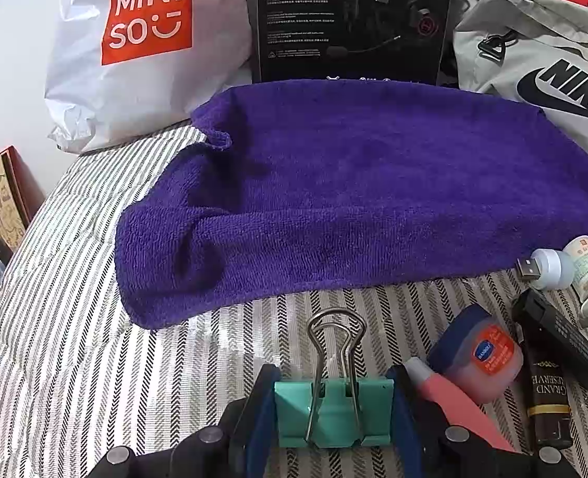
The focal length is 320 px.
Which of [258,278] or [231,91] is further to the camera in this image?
[231,91]

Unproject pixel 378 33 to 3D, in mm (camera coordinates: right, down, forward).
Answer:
(83, -233, 294)

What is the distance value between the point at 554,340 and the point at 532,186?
0.541 ft

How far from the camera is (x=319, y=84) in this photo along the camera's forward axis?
10.95 inches

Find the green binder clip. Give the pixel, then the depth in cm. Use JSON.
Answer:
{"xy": [334, 413], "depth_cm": 9.5}

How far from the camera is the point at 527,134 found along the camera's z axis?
26.4 centimetres

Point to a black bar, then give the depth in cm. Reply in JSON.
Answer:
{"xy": [567, 347], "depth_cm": 9.3}

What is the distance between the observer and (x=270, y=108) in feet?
0.91

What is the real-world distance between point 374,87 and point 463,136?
96 mm

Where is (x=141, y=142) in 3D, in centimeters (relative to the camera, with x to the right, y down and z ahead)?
(-16.2, -10.7, 30.2)

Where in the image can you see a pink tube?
(448, 405)

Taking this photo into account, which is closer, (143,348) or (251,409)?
(251,409)

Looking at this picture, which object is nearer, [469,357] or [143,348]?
[469,357]

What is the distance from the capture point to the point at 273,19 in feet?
0.93

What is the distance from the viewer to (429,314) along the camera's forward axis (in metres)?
0.14

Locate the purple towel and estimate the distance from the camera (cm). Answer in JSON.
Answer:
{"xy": [364, 191], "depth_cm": 19.7}

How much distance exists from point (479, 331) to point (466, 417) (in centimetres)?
3.5

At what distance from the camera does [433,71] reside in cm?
32.3

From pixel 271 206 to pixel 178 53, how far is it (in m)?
0.19

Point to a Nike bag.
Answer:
(583, 102)

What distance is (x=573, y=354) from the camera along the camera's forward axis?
92 millimetres

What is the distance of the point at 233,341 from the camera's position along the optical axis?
0.13m

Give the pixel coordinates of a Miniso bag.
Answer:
[140,34]
